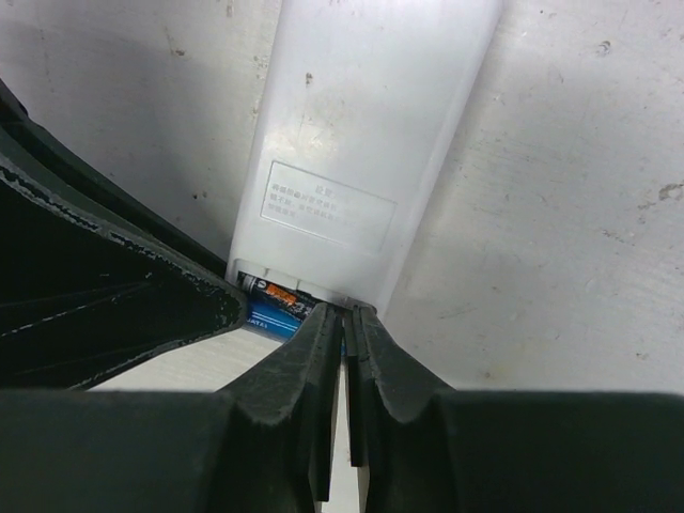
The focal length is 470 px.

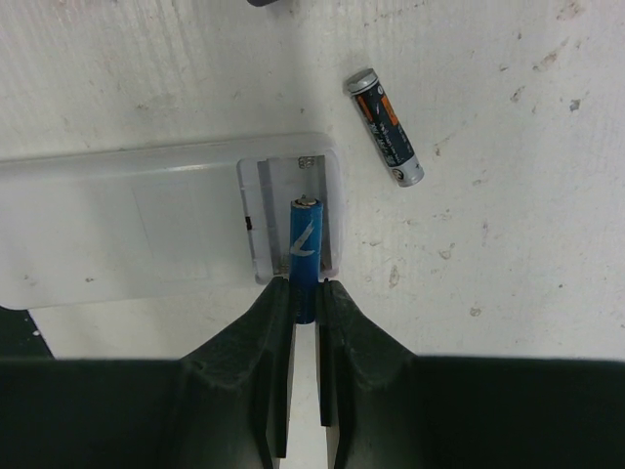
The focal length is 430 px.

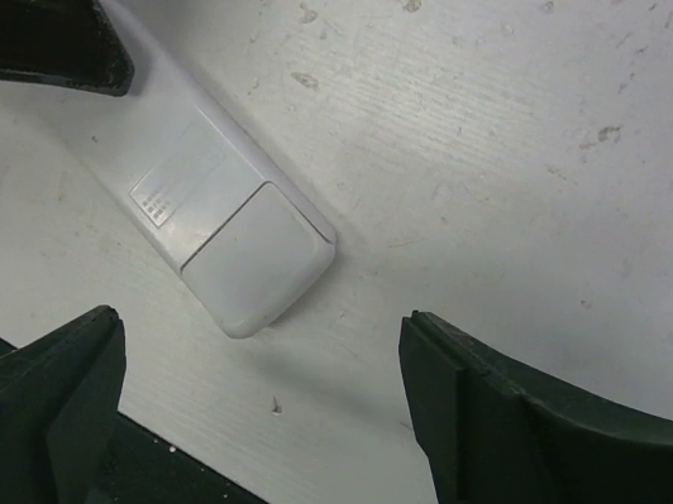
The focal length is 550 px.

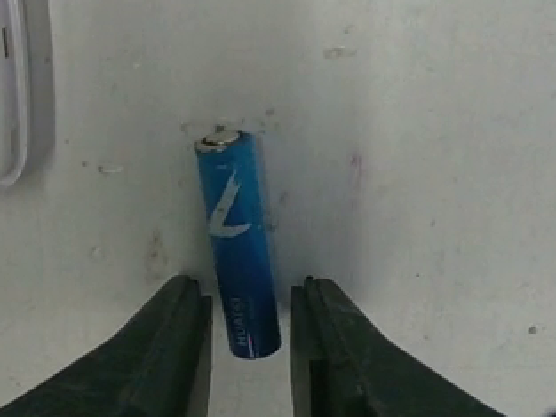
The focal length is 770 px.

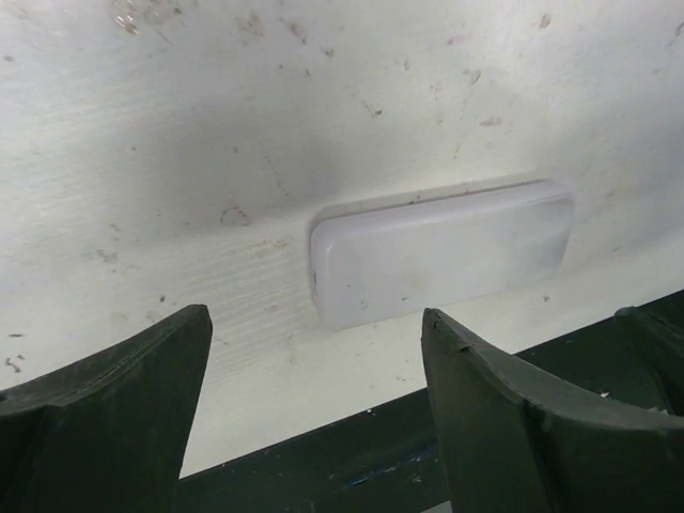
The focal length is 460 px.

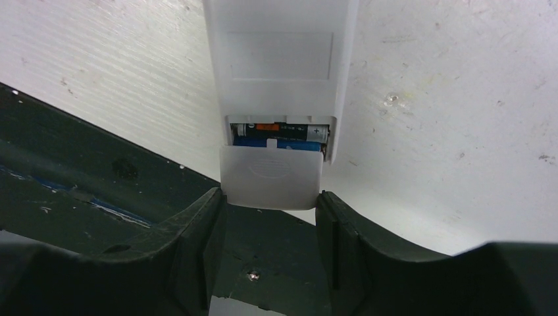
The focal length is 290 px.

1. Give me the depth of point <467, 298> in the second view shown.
Looks like 18.8 cm.
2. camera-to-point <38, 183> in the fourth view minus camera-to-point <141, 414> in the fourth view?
5.7 cm behind.
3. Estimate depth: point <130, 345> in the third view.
22.4 cm or so.
